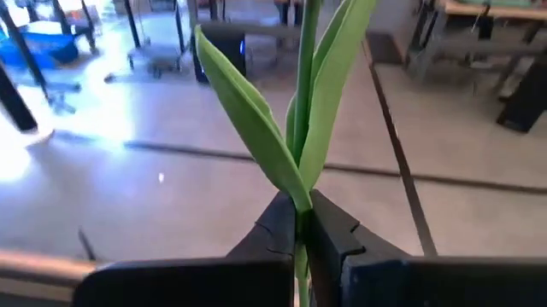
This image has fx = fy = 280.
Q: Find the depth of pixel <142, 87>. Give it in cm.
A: Roughly 273.5 centimetres from the viewpoint.
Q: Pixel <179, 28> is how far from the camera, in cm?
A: Close to 309.1 centimetres.
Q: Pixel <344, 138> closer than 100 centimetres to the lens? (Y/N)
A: N
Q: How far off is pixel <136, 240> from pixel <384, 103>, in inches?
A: Somewhere around 93.2 inches.
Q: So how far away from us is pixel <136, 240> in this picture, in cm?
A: Pixel <136, 240> sits about 143.3 centimetres away.
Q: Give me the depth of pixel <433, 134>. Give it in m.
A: About 2.311 metres from the camera.
